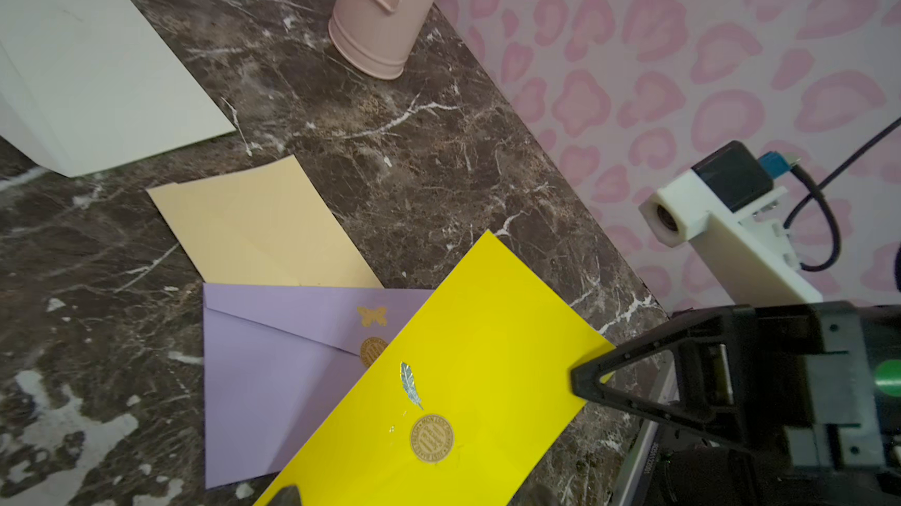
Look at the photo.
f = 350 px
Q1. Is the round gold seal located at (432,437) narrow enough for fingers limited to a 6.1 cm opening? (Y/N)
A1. Y

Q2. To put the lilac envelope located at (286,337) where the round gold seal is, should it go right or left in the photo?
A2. right

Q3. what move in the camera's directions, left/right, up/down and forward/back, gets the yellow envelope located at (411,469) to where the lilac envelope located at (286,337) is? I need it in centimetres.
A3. 8.2 left, 6.8 up, 3.1 forward

